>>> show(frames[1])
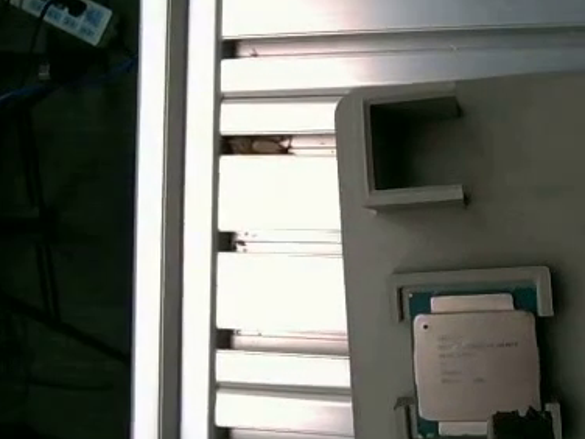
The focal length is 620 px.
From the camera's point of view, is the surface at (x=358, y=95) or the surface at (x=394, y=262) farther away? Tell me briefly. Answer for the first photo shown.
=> the surface at (x=394, y=262)
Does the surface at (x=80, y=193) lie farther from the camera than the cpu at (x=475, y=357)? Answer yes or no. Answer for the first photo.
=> Yes.
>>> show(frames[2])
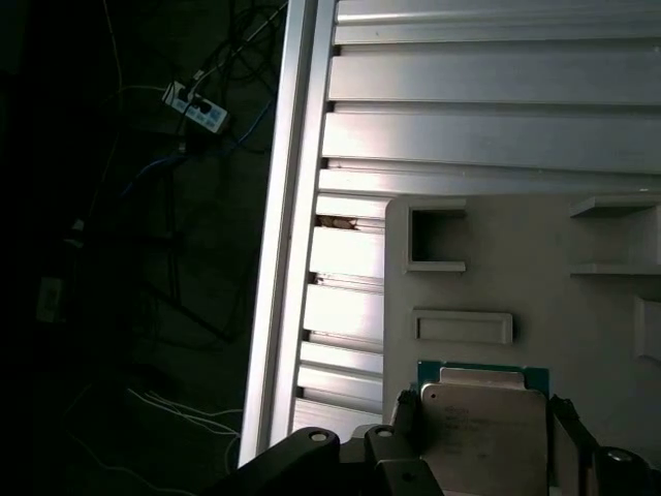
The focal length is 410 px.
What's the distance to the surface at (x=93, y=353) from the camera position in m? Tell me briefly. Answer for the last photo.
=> Close to 1.196 m.
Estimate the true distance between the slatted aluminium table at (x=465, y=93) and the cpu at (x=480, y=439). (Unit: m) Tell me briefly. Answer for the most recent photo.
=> Close to 0.204 m.
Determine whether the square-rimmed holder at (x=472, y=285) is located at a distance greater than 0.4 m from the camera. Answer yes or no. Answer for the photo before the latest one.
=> No.
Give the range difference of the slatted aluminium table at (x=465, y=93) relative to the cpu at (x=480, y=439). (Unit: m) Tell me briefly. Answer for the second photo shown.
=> 0.116 m farther.
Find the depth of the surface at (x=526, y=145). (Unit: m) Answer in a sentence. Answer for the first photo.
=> The depth is 0.219 m.
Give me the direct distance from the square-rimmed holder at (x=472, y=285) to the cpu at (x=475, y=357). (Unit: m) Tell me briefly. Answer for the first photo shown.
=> Just about 0.025 m.
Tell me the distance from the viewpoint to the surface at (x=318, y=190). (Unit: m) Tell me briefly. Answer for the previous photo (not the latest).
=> 0.247 m or so.
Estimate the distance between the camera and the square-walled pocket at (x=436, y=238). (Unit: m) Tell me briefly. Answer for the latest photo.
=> 0.250 m from the camera.
